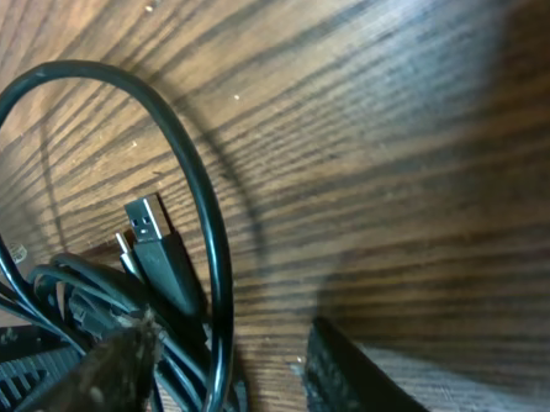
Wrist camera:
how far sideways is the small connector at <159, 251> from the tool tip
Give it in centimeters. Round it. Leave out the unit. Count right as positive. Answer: -2
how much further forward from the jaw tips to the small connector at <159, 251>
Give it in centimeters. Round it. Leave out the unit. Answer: 3
